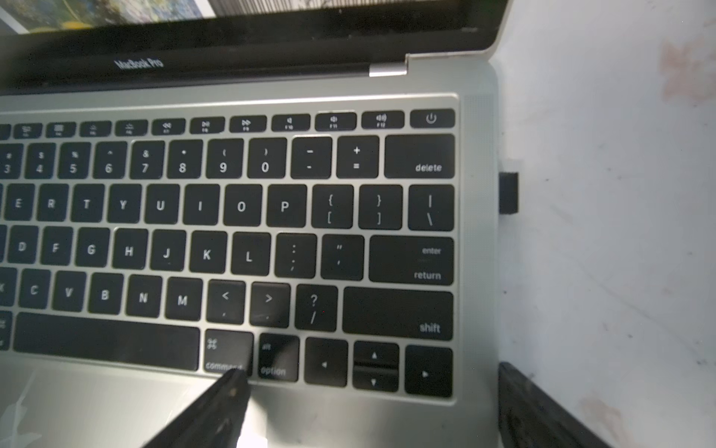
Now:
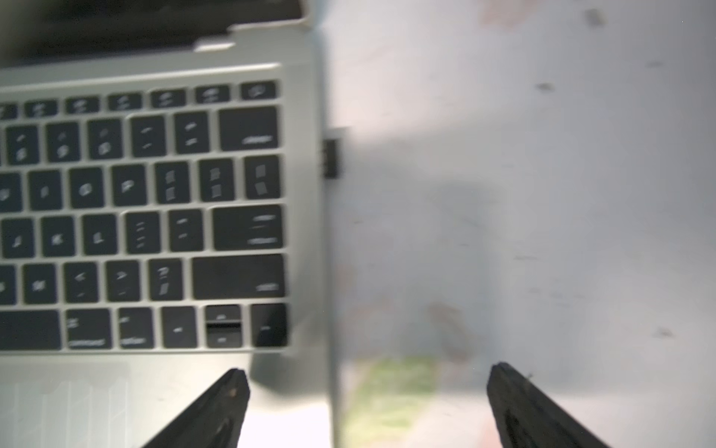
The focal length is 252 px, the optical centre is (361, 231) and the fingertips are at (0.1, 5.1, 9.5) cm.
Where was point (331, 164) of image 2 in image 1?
[506, 200]
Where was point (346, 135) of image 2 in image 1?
[521, 172]
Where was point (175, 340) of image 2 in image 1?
[319, 376]
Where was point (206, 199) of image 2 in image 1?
[366, 226]
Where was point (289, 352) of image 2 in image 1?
[451, 405]
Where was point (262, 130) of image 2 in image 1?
[433, 158]
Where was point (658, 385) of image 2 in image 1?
out of view
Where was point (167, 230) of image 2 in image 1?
[322, 256]
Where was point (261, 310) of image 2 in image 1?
[422, 353]
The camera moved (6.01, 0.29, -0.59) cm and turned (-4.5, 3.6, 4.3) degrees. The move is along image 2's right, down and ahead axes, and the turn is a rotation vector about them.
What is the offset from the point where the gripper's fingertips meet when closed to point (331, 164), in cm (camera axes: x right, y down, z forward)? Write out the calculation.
Match in image 1: (506, 200)
Lens distortion: small
Corrected for the turn = (506, 200) rotated by (4.5, -3.6, -4.3) degrees = (484, 171)
Disparity in x = 484 - 331 = 153 px
Pixels from centre = 484 - 361 = 123 px
Depth = (focal length * move right - pixels from centre * move ahead) / disparity = (252 * 6.01 - 123 * (-0.59)) / 153 = (1514.52 - (-72.57)) / 153 = 1587.09 / 153 = 10.4 cm
Right of the camera = (x - centre x) * depth / focal length = (331 - 361) * 10.4 / 252 = -1.2 cm
Down from the camera = (y - centre y) * depth / focal length = (164 - 231) * 10.4 / 252 = -2.8 cm
Offset = (right, down, depth) - fingertips = (-1.2, -2.8, 10.4) - (0.1, 5.1, 9.5) = (-1.3, -7.9, 0.9) cm
Between the fingers? no
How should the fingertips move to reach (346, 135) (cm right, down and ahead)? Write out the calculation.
Match in image 1: (521, 172)
Lens distortion: small
Corrected for the turn = (521, 172) rotated by (4.5, -3.6, -4.3) degrees = (498, 142)
Disparity in x = 498 - 346 = 152 px
Pixels from centre = 498 - 361 = 137 px
Depth = (focal length * move right - pixels from centre * move ahead) / disparity = (252 * 6.01 - 137 * (-0.59)) / 152 = (1514.52 - (-80.83)) / 152 = 1595.35 / 152 = 10.5 cm
Right of the camera ~ -0.6 cm
Down from the camera ~ -3.7 cm
Offset = (right, down, depth) - fingertips = (-0.6, -3.7, 10.5) - (0.1, 5.1, 9.5) = (-0.7, -8.8, 1.0) cm
Between the fingers? no
